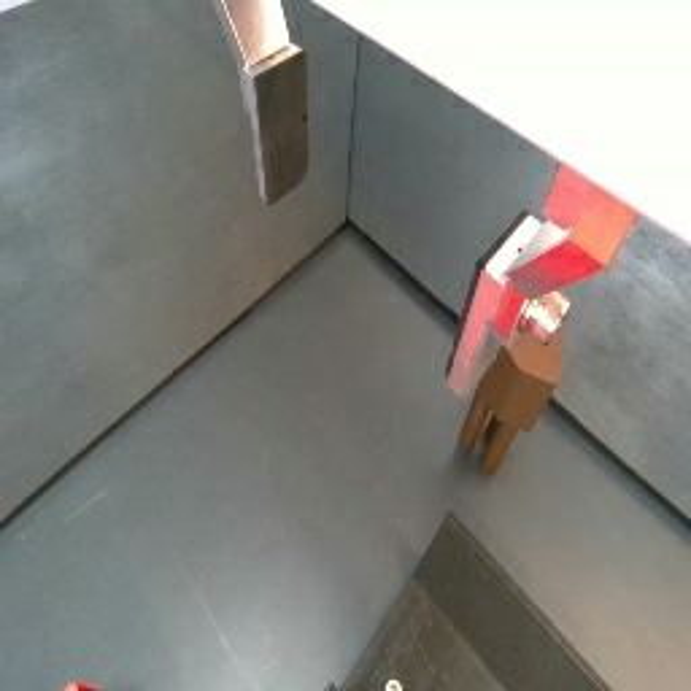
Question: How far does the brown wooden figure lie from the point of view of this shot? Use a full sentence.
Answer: From the viewpoint of this photo, the brown wooden figure is 22.4 centimetres away.

